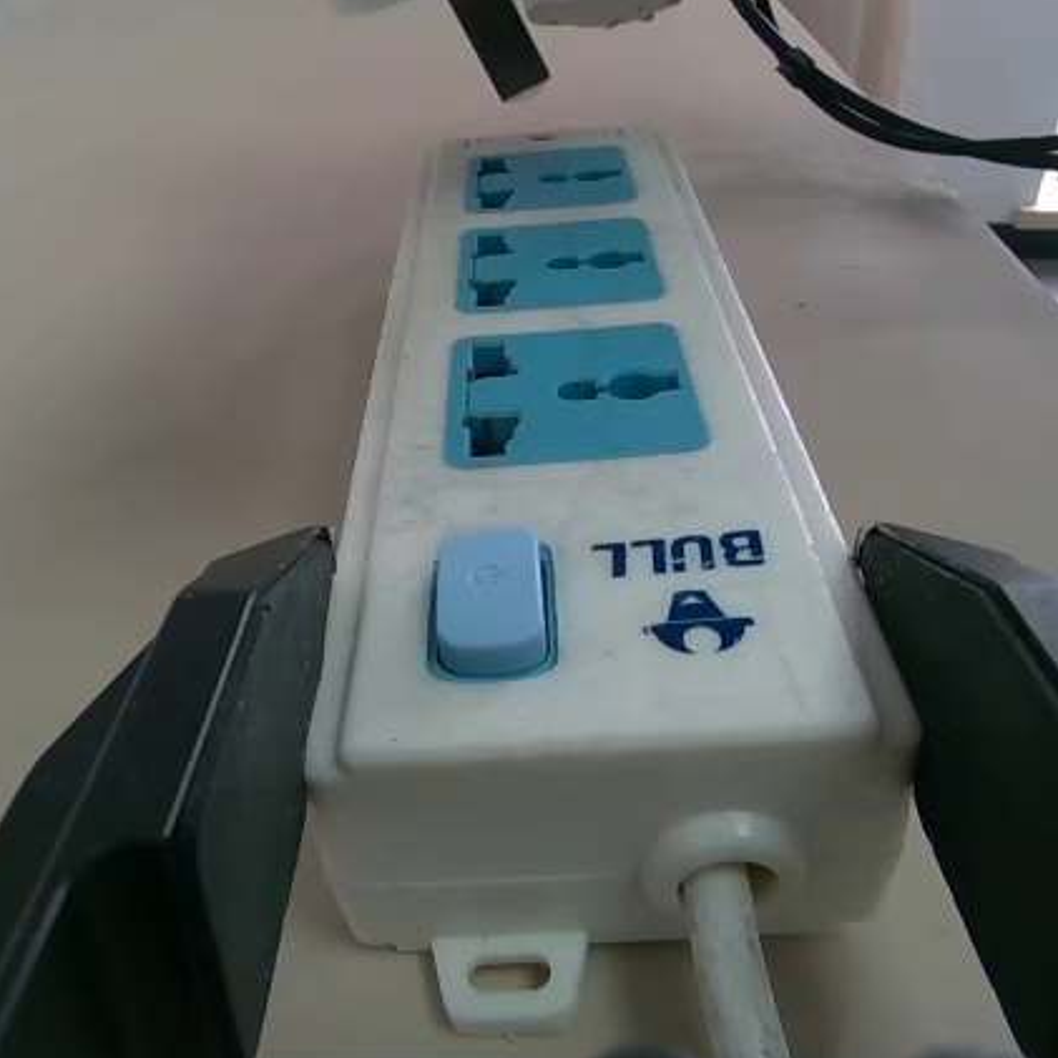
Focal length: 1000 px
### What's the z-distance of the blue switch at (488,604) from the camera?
Approx. 9.9 centimeters.

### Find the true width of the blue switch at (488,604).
Approx. 1.2 centimeters.

